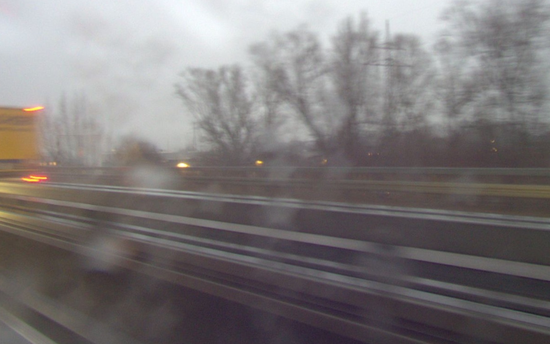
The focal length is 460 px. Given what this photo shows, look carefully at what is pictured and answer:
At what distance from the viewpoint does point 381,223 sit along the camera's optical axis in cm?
1047

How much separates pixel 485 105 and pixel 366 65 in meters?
15.5

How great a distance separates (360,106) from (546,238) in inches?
1212

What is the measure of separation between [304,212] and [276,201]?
3776 mm

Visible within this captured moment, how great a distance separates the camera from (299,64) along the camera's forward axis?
35.9 metres

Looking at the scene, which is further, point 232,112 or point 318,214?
point 232,112

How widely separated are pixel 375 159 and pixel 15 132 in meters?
14.9

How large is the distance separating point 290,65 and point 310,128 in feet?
24.3

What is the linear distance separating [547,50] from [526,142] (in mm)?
6409

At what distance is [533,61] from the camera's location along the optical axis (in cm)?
3214

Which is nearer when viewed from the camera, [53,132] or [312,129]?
[53,132]

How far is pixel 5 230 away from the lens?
9.58 metres

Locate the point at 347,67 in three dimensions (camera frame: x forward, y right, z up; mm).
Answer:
(47389, 7618, 10631)

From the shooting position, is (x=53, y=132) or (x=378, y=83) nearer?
(x=53, y=132)

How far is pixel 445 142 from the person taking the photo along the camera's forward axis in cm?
1982

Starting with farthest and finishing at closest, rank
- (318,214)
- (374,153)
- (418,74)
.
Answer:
(418,74) → (374,153) → (318,214)

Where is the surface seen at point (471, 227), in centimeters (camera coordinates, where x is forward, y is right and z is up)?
(1226, 537, -147)

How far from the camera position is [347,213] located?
12.5 metres

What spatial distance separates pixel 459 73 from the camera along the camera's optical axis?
45940 millimetres

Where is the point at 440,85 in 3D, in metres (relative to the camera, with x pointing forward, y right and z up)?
(45.48, 16.91, 8.55)

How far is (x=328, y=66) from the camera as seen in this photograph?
37801 millimetres

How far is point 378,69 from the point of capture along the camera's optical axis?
4642cm

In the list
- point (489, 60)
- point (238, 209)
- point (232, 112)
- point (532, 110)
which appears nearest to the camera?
point (238, 209)
